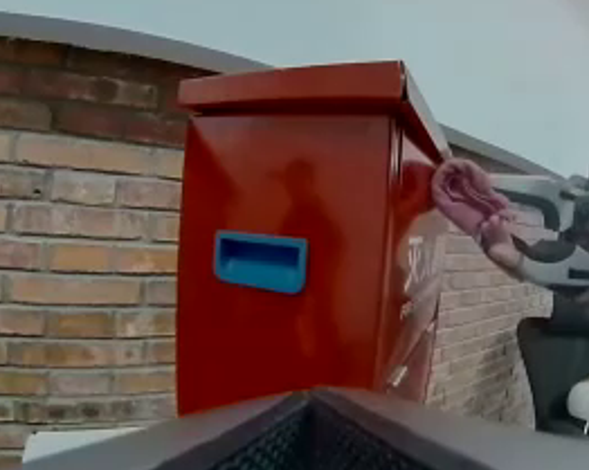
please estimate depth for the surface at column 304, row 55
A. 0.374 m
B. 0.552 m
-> B. 0.552 m
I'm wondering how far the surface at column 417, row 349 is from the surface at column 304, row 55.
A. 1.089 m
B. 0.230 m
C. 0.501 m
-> C. 0.501 m
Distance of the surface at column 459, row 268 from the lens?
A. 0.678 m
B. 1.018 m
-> B. 1.018 m
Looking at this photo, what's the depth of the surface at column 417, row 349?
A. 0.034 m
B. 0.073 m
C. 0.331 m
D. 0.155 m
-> C. 0.331 m
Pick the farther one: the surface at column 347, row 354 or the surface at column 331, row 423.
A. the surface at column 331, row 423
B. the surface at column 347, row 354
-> B. the surface at column 347, row 354
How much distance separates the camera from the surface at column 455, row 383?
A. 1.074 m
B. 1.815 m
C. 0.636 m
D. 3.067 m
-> A. 1.074 m
